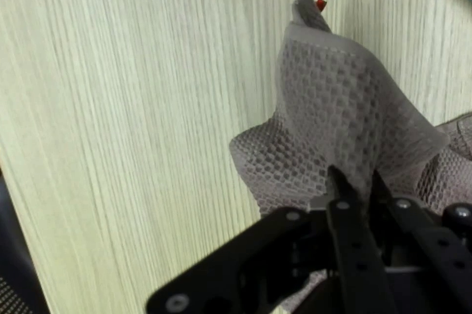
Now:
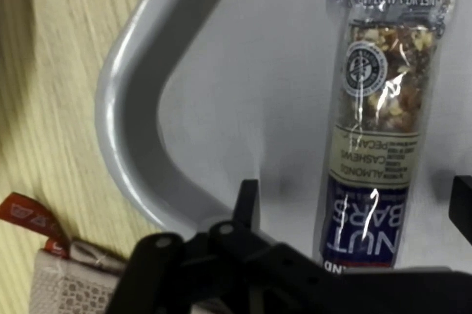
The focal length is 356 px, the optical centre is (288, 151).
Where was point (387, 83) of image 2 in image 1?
out of view
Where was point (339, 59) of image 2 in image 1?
out of view
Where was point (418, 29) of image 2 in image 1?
out of view
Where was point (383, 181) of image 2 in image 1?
out of view
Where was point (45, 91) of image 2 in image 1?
out of view
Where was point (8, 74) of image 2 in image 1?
out of view
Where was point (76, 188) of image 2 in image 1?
out of view
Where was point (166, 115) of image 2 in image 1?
out of view
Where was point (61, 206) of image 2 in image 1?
out of view
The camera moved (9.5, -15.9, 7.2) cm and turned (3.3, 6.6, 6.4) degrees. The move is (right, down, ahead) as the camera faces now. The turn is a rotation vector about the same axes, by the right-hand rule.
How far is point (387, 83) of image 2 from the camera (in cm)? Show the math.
In image 1: out of view, so can't triangulate
Estimated depth ≈ 13.5 cm
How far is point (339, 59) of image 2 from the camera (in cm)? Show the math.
In image 1: out of view, so can't triangulate
Estimated depth ≈ 15.1 cm
